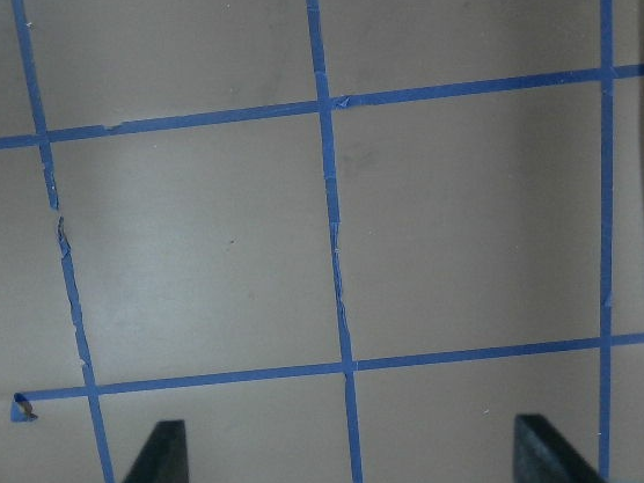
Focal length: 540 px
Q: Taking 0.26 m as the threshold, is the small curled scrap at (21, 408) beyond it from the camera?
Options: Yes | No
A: Yes
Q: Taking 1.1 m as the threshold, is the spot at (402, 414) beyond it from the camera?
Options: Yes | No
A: No
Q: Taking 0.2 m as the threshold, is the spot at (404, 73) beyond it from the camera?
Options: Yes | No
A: Yes
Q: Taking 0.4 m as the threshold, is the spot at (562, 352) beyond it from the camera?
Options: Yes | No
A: Yes
